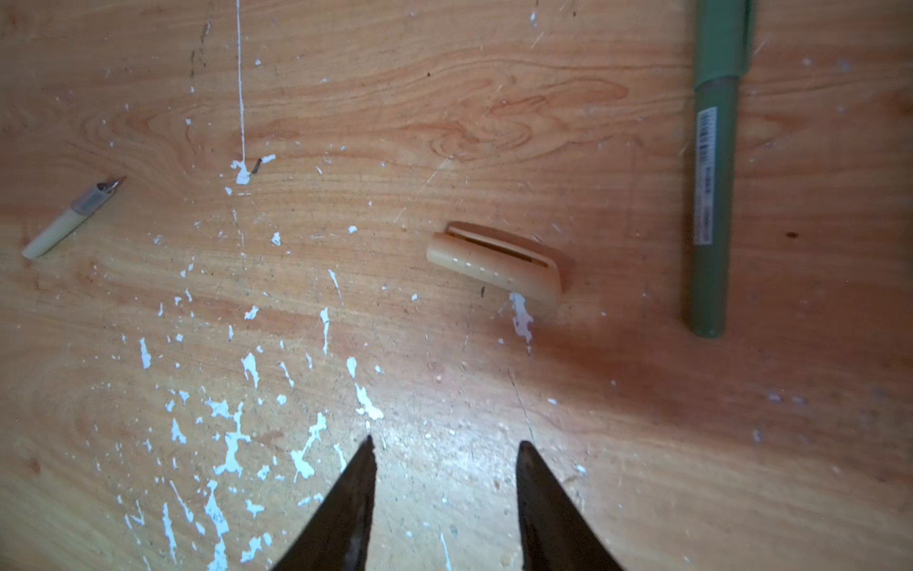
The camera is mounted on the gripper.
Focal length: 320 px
(1) Checking: how far is the tan cap from my camera right now (cm)? Round it.
Solution: 13 cm
(2) For my lab report, what is the width of the tan cap (cm)? Round it.
Solution: 2 cm
(3) What's your best estimate of how long the tan cap is (cm)? Round it.
Solution: 6 cm
